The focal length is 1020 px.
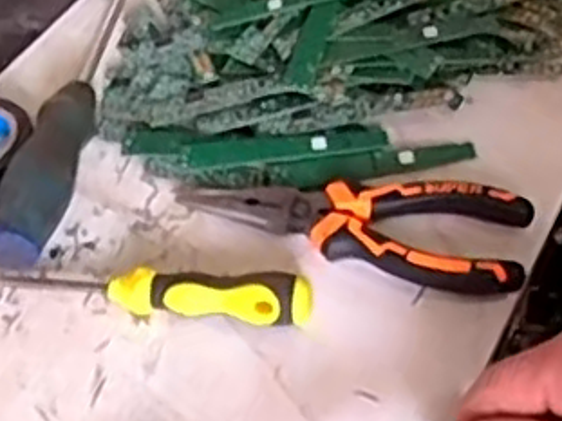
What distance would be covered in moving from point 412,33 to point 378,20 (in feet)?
0.063

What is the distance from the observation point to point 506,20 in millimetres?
511

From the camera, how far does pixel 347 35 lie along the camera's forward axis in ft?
1.660

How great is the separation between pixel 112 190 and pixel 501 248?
7.23 inches

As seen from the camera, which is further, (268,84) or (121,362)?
(268,84)

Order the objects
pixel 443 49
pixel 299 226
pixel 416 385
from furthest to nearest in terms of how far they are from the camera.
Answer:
pixel 443 49 > pixel 299 226 > pixel 416 385

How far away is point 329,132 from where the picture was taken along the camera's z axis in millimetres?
491

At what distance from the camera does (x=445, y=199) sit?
45.3cm

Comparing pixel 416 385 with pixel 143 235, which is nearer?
pixel 416 385

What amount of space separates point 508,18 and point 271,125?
0.441 ft

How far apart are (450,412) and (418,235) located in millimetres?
94

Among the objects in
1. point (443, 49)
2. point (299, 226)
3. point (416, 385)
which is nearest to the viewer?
point (416, 385)

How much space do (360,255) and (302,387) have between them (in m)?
0.064

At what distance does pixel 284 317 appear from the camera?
1.394ft

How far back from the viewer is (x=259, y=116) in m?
0.502

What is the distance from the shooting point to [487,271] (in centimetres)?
42.6

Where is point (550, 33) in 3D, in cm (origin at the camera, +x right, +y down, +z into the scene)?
(14.2, -9.3, 52.2)

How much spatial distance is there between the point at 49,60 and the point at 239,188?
0.451ft

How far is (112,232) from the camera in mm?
477

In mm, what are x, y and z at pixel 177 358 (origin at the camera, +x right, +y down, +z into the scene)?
(-42, 61, 432)

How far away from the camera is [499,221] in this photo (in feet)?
1.491

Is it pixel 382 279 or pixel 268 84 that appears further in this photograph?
pixel 268 84

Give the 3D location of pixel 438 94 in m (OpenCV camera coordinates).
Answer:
(0.077, -0.056, 0.490)
